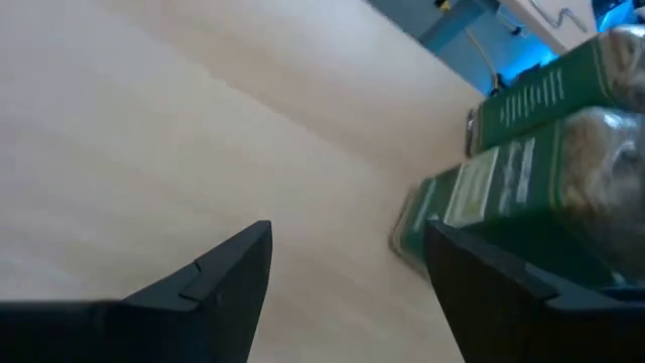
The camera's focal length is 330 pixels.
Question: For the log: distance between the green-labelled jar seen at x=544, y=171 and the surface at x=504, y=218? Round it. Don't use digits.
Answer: two centimetres

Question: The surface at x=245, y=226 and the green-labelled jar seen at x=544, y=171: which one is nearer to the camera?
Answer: the green-labelled jar seen at x=544, y=171

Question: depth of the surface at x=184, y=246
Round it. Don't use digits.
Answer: eleven centimetres

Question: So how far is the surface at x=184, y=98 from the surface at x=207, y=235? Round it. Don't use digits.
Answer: five centimetres

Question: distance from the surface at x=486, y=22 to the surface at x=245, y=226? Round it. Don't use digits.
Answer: two hundred ninety-eight centimetres

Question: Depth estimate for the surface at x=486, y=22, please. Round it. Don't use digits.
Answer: two hundred fifty centimetres

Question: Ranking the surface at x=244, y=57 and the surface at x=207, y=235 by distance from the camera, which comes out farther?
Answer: the surface at x=244, y=57

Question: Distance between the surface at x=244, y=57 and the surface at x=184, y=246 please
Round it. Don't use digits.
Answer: eight centimetres

